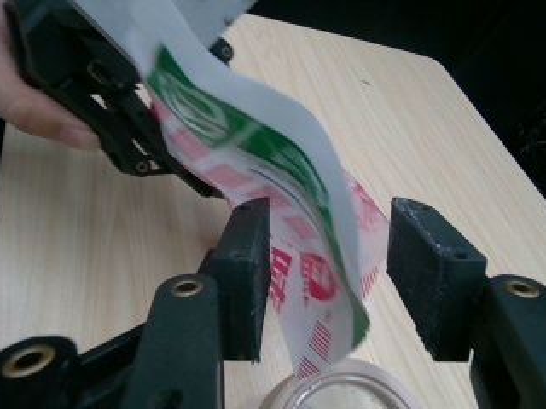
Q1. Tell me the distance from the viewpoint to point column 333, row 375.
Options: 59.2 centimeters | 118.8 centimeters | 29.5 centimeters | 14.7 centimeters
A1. 14.7 centimeters

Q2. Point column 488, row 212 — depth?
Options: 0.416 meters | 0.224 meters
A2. 0.416 meters

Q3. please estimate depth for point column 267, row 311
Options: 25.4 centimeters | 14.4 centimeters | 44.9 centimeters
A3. 25.4 centimeters

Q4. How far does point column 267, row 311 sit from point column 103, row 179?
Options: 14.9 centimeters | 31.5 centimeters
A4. 14.9 centimeters

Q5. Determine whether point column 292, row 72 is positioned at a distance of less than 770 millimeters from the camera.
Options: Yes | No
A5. Yes

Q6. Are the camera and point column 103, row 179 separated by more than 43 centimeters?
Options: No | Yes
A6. No

